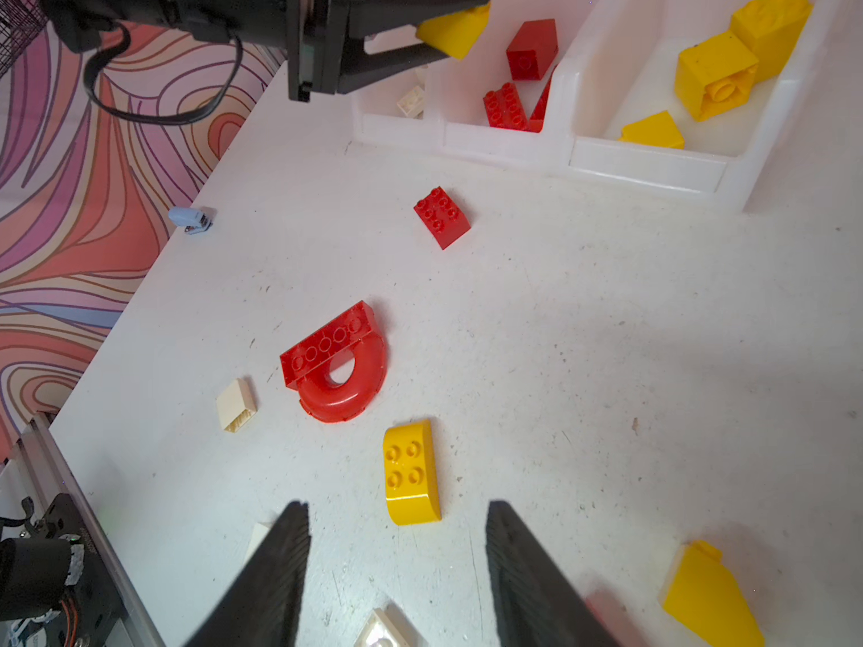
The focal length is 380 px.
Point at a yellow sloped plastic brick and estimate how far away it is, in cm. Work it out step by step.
Location: (707, 602)
Endpoints: (677, 619), (739, 589)
Apparent size = √((739 - 677)² + (619 - 589)²) = 69 px
Real size ≈ 2.8 cm
Distance = focal length × real size / apparent size = 380 × 2.8 / 69 = 15.4 cm
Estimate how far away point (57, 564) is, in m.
0.374
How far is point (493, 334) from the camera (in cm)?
29.9
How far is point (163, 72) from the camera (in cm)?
64.2
